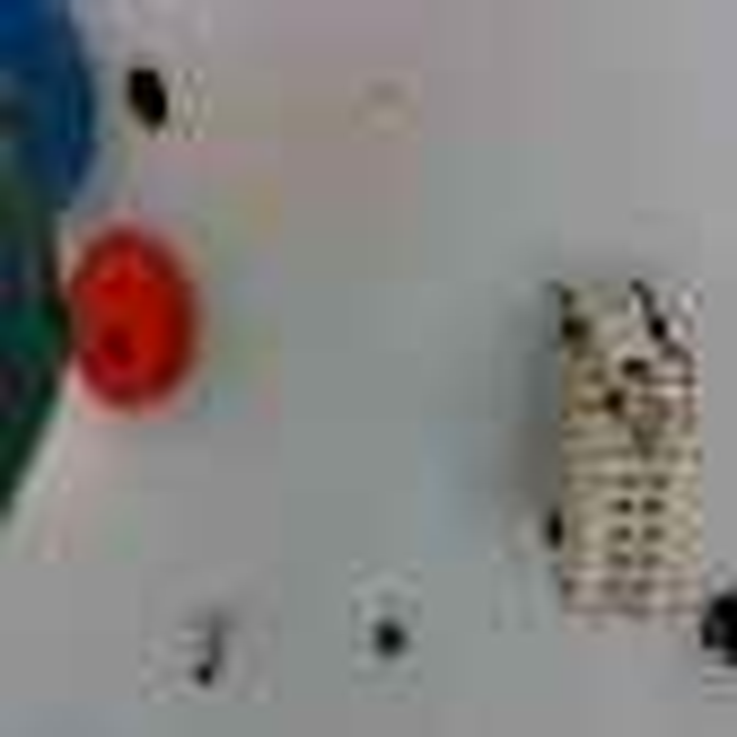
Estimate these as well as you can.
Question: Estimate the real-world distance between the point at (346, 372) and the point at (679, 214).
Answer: 14.2 centimetres

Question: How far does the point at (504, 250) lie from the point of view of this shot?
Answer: 24.2 centimetres

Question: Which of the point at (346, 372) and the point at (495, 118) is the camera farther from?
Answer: The point at (346, 372)

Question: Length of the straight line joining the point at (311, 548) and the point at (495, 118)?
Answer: 20.2 centimetres

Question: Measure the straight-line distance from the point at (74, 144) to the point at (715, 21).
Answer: 24.1 centimetres

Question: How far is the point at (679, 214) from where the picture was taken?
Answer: 22.7 centimetres

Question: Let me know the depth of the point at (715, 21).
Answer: 19.9 centimetres

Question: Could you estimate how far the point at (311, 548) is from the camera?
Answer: 30.2 centimetres

